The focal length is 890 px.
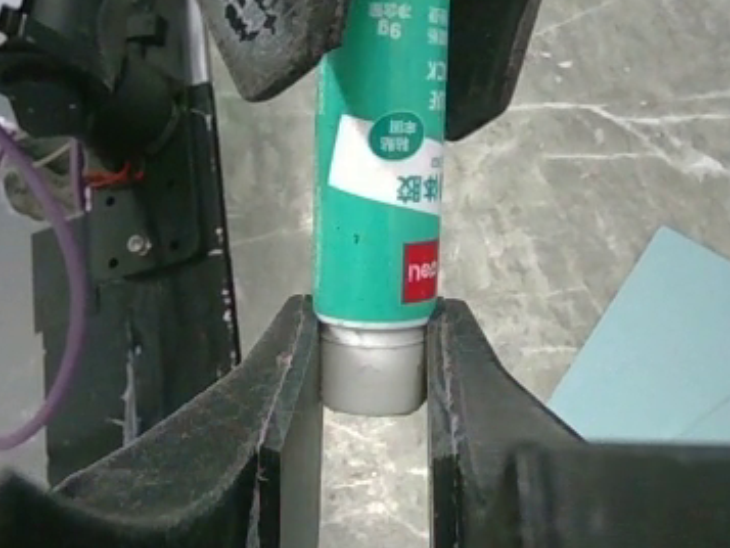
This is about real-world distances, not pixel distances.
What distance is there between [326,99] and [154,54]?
0.468m

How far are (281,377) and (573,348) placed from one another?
1.139 ft

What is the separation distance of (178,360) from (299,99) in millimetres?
168

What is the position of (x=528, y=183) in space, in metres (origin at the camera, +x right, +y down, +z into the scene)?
(0.088, -0.049, 0.468)

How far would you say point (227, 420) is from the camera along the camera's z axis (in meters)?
0.094

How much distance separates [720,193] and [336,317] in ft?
1.163

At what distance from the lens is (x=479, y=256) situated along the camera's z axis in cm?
46.4

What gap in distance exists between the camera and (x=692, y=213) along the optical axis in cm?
43.4

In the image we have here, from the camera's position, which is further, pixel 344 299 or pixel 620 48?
pixel 620 48

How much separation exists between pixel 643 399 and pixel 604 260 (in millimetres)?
72

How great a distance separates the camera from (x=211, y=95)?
1.808ft

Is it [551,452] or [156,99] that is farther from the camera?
[156,99]

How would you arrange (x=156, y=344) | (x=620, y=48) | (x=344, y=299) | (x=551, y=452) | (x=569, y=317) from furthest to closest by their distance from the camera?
(x=156, y=344), (x=620, y=48), (x=569, y=317), (x=344, y=299), (x=551, y=452)

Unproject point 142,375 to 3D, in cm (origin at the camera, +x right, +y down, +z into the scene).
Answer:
(-12.3, 5.5, 50.7)

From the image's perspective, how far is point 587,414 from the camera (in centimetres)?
42.2

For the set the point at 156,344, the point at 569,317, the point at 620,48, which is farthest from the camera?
the point at 156,344

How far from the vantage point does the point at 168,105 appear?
53.1 centimetres

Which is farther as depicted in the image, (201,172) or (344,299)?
(201,172)

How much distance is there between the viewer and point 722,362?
0.407m

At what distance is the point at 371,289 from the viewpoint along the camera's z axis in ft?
0.419

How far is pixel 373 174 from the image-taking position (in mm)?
125

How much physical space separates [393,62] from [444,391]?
48 millimetres

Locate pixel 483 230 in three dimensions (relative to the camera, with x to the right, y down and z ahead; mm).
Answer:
(63, -24, 469)
